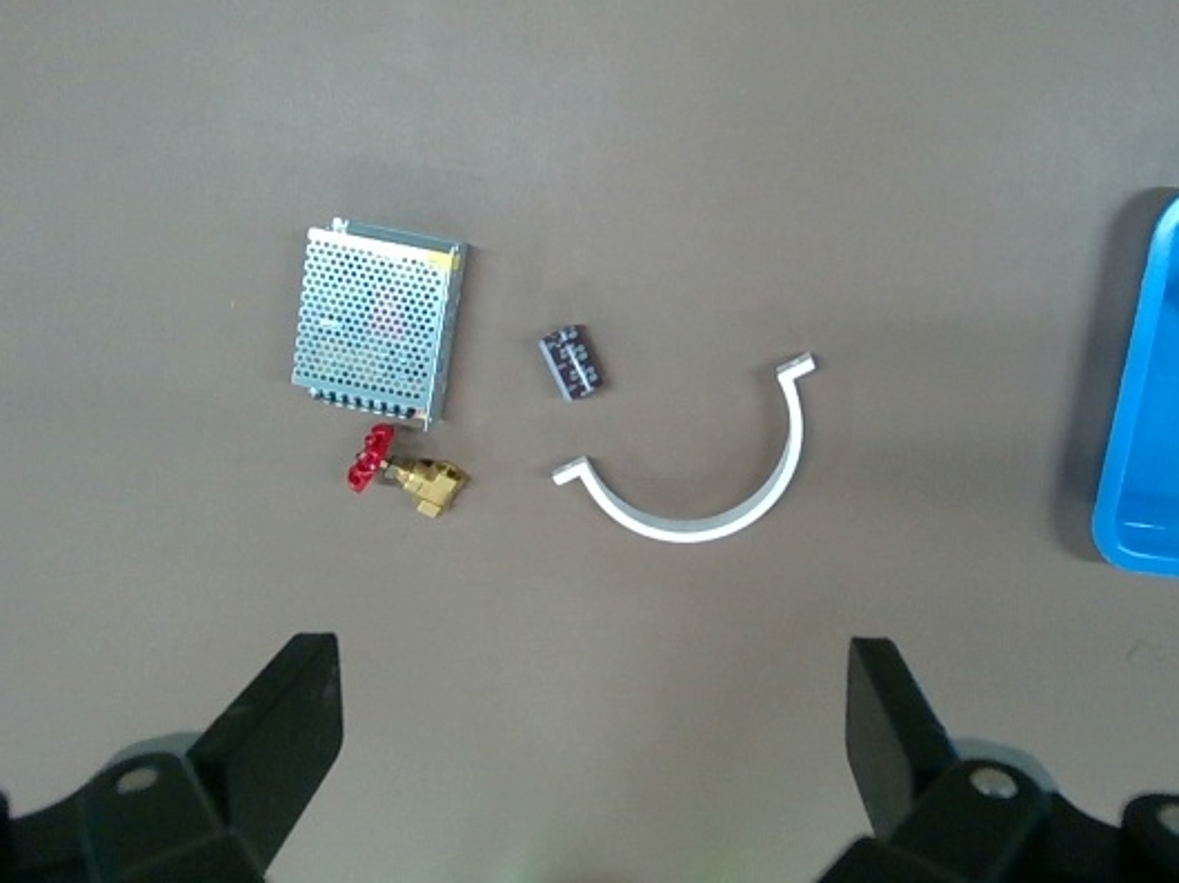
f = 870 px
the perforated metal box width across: 10.4 centimetres
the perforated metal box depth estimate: 57.9 centimetres
